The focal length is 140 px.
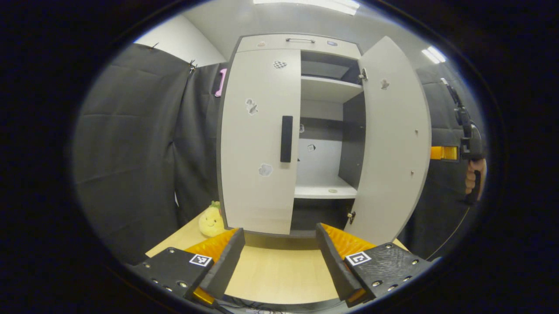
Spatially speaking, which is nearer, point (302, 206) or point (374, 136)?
point (374, 136)

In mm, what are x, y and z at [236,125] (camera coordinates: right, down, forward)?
(-135, -124, 422)

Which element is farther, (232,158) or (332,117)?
(332,117)

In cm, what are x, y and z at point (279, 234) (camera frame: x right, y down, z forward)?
(0.4, 34.4, 48.4)

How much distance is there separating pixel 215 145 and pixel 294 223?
788 millimetres

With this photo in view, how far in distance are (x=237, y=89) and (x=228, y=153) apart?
252mm

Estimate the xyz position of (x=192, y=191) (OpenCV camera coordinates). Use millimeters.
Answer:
(-715, 301, 972)

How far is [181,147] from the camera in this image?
2.933 ft

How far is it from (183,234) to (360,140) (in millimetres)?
971

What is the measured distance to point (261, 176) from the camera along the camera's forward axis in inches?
17.51

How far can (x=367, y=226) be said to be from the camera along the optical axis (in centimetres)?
33.4

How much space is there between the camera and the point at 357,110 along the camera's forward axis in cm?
48.4

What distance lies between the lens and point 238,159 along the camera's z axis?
441mm

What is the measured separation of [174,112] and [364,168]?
4.147 feet

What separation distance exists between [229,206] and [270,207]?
15.9 cm

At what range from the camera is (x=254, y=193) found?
45.8 cm

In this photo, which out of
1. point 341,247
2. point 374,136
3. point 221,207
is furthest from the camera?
point 221,207

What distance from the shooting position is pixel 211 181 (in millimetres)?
991

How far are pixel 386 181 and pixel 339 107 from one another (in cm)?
52.2

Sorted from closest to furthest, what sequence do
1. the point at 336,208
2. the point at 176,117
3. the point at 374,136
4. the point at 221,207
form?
1. the point at 374,136
2. the point at 221,207
3. the point at 336,208
4. the point at 176,117

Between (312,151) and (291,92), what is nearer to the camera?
(291,92)

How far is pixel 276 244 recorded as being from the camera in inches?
21.26

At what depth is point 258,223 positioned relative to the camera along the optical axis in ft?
1.576
